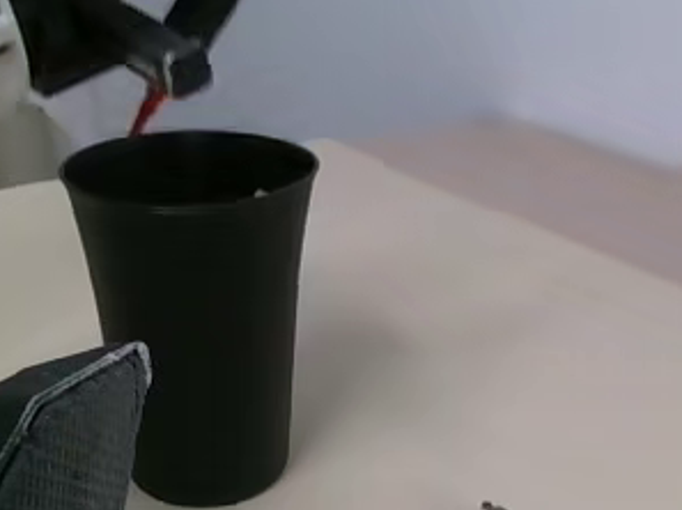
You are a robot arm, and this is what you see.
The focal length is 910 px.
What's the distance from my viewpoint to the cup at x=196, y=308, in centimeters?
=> Approx. 26.7 cm.
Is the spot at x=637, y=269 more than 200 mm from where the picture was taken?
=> Yes.
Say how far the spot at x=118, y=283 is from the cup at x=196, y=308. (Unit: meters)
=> Approx. 0.023 m.
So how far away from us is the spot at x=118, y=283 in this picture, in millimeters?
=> Approx. 261 mm.
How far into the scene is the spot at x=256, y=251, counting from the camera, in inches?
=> Approx. 10.6 in.
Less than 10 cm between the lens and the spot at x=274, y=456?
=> No.
